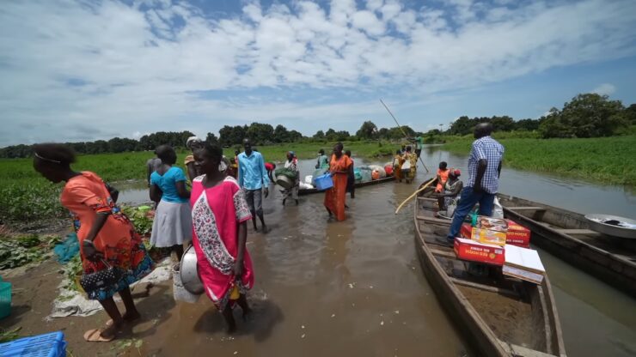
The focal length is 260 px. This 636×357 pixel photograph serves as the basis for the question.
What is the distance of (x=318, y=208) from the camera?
25.6 ft

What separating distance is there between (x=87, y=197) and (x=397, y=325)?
3.27 metres

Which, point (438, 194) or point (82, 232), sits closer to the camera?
point (82, 232)

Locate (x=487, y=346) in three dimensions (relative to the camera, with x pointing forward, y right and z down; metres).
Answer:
(1.98, 1.30, 1.29)

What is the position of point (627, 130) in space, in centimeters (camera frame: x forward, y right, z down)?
(3544, 4241, -665)

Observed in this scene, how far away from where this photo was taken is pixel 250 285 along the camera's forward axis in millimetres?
2469

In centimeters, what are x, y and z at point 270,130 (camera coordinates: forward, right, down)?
(7250, -1336, -1336)

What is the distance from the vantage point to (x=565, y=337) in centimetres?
268

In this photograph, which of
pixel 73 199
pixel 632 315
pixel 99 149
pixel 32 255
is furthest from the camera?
pixel 99 149

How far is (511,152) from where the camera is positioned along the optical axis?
2205 centimetres

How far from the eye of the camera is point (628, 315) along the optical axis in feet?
10.0

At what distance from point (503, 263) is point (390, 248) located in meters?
2.15

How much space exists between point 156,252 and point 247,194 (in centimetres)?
189

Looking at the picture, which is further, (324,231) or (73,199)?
(324,231)

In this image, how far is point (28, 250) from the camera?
4.88 m

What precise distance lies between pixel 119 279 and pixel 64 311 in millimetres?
1470

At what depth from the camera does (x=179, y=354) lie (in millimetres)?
2531

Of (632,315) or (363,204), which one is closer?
(632,315)

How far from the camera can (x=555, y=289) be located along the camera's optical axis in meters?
3.56

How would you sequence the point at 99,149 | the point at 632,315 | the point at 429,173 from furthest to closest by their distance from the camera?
1. the point at 99,149
2. the point at 429,173
3. the point at 632,315

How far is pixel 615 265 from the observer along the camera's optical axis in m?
3.38

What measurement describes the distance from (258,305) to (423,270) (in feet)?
8.01

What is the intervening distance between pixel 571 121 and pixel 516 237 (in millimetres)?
49162
